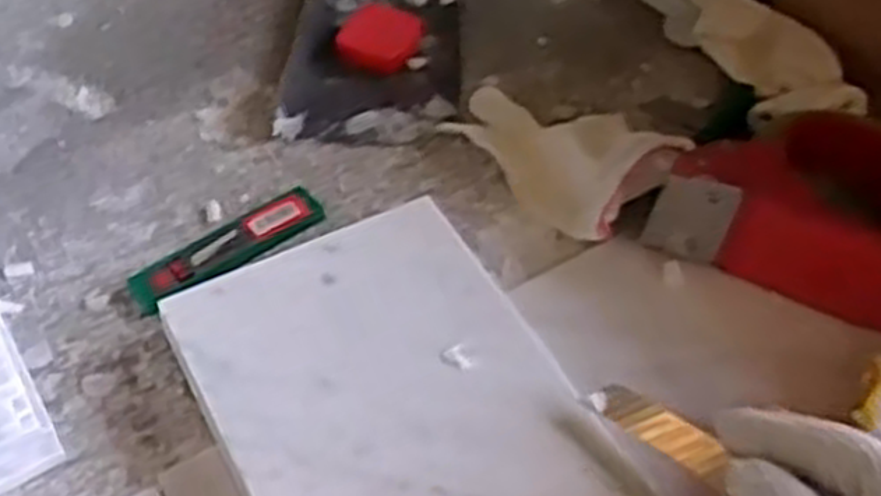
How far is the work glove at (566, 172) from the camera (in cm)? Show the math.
Edge pixels: (444, 125), (642, 193)
Real span: about 12.2 cm
Span in the image = sqrt((642 - 444)^2 + (193 - 125)^2) = 209 px
Focal length: about 1080 px
Distance = focal length * real span / span in the image = 1080 * 12.2 / 209 = 63.0 cm
